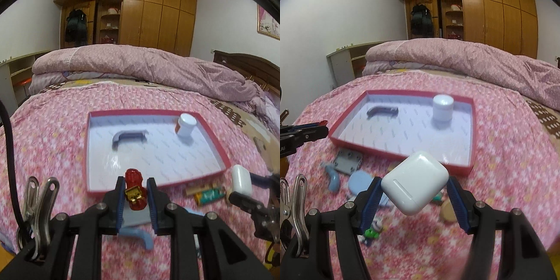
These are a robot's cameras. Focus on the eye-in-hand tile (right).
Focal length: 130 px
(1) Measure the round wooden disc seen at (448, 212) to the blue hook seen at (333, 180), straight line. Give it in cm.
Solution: They're about 18.5 cm apart.
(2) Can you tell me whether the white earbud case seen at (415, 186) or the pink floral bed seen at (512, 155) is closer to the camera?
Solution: Going with the white earbud case.
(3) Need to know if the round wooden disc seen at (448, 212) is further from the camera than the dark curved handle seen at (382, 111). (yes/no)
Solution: no
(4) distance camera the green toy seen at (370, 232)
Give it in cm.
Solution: The depth is 13.3 cm.
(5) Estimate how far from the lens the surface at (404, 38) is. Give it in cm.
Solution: It's 260.0 cm away.
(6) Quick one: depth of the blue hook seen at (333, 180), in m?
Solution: That's 0.180 m.
